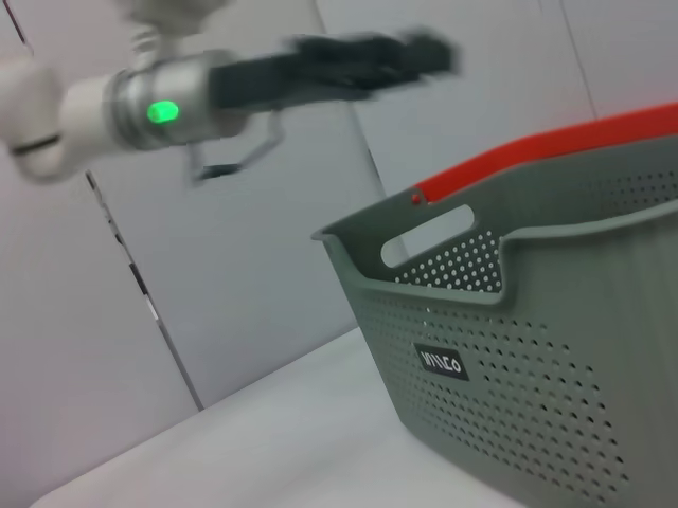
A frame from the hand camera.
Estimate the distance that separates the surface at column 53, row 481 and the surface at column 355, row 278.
53.3 cm.
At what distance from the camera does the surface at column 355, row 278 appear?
49.7 cm.
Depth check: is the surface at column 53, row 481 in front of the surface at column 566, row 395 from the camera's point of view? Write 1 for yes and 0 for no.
0
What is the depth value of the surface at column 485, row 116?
70.1 cm.
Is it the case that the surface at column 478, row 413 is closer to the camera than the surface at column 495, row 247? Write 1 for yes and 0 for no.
1
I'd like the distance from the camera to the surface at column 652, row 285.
27.1 cm.
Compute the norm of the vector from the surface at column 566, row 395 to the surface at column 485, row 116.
43.0 cm.
